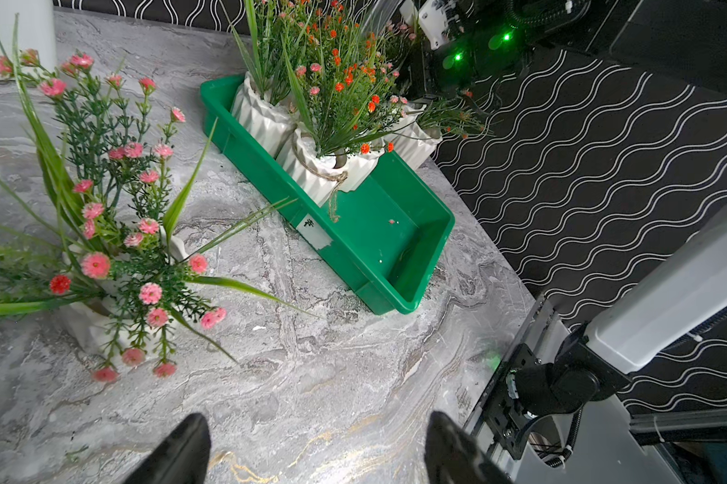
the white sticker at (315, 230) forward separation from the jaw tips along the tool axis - 0.312 m
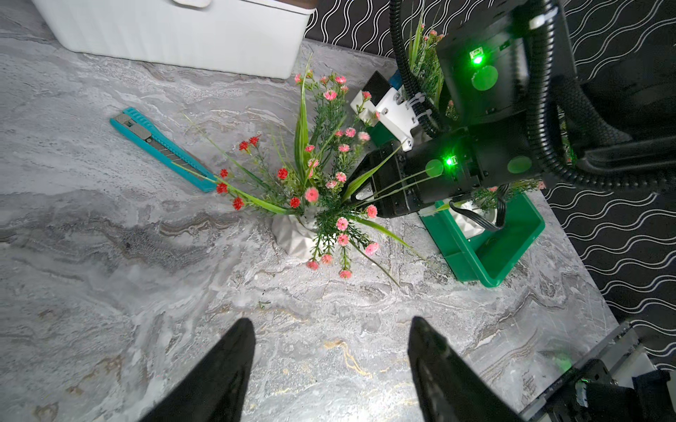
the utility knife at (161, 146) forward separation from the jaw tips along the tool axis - 0.239 m
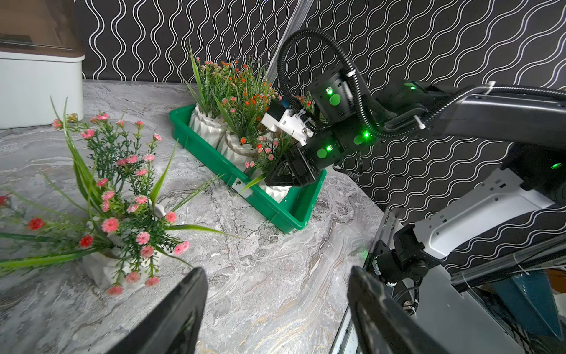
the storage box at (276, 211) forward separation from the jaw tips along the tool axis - 0.269 m
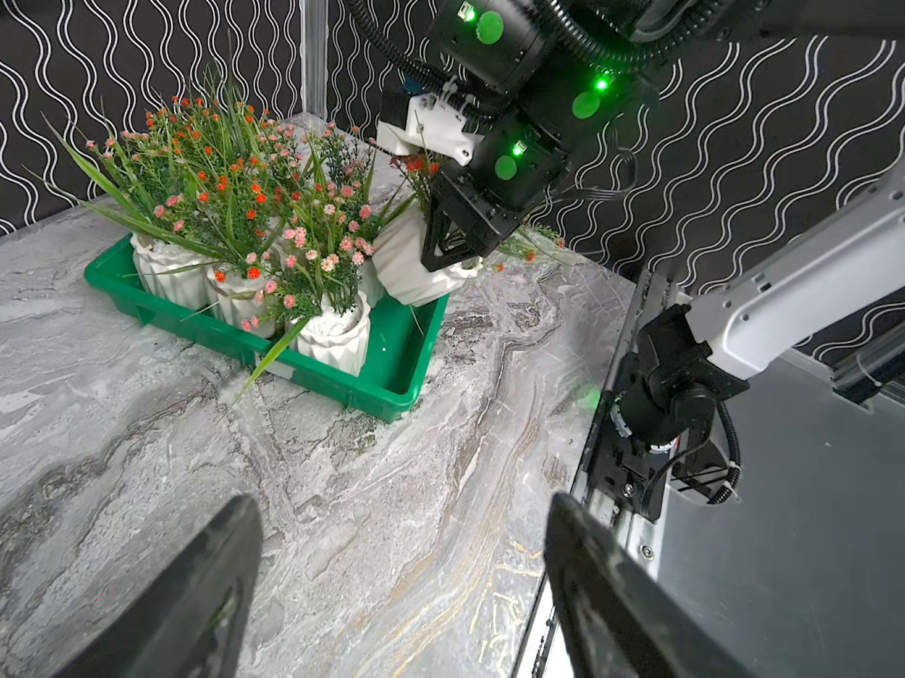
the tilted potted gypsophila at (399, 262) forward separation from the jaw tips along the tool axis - 0.287 m
